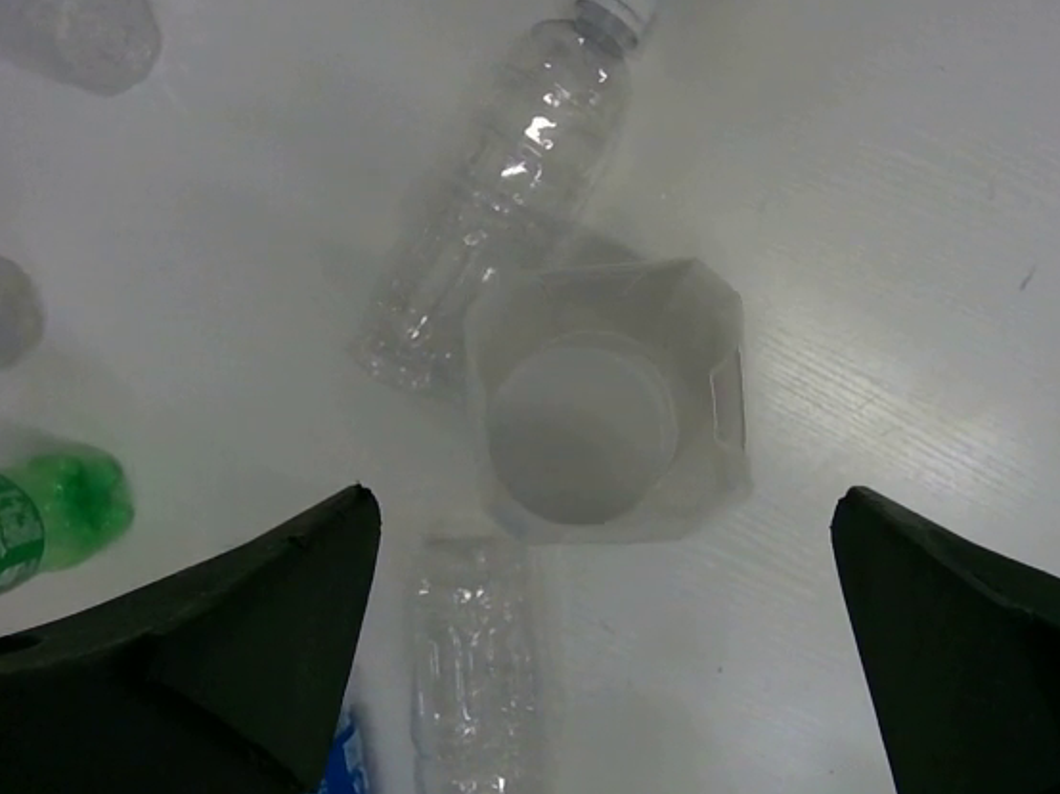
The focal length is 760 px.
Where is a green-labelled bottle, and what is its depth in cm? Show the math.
Location: (62, 506)
Endpoints: (31, 459), (70, 565)
Apparent span = sqrt((70 - 31)^2 + (565 - 459)^2) = 113 px
Actual span ≈ 5.7 cm
Distance = focal length * actual span / apparent span = 760 * 5.7 / 113 = 38.3 cm
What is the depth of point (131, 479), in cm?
41.3
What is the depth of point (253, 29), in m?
0.383
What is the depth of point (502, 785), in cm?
40.8
